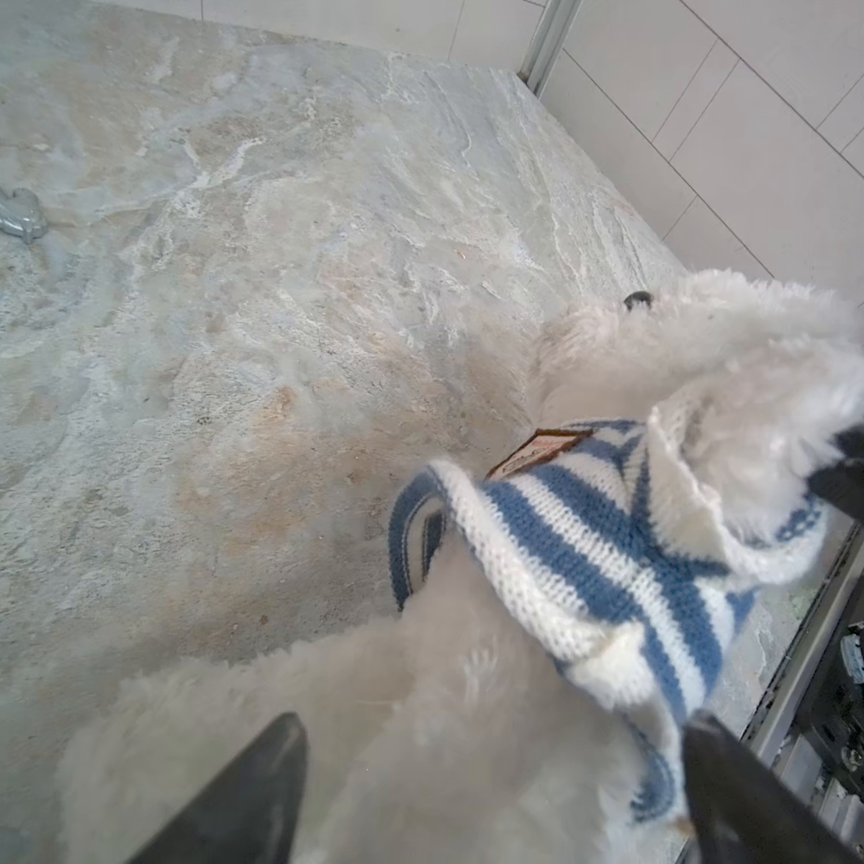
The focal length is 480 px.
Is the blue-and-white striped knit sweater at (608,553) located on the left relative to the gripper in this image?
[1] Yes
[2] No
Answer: 2
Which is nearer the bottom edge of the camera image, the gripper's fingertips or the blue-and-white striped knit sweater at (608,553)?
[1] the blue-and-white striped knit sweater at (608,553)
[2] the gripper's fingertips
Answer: 2
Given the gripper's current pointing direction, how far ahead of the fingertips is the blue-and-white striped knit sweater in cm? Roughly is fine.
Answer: 2 centimetres
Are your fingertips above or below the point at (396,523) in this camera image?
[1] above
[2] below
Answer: 2
